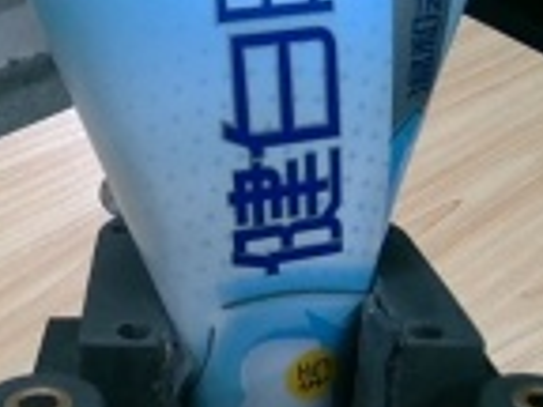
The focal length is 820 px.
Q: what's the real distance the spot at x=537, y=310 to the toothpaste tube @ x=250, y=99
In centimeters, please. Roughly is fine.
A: 31 cm
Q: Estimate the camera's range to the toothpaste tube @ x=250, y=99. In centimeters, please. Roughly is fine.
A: 7 cm
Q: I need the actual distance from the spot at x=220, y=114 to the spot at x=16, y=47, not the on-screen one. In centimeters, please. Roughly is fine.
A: 163 cm
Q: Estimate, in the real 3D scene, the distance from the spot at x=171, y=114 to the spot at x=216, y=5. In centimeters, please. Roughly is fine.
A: 1 cm
